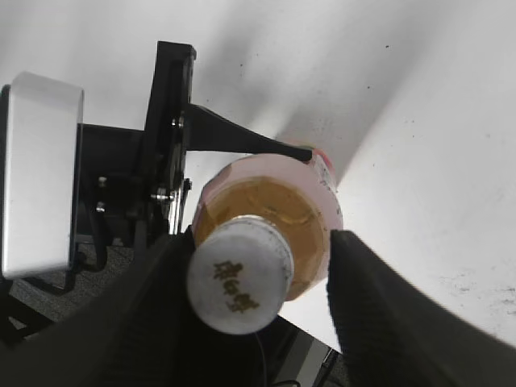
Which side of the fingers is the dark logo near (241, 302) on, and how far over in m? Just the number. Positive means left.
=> +0.004
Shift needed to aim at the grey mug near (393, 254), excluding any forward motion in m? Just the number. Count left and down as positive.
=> can't see any grey mug
